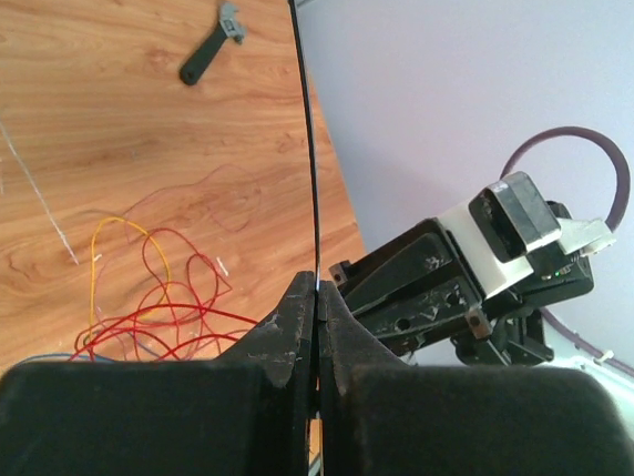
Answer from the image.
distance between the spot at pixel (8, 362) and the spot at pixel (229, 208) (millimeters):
295
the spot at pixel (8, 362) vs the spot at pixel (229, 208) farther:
spot at pixel (229, 208)
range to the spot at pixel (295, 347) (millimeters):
86
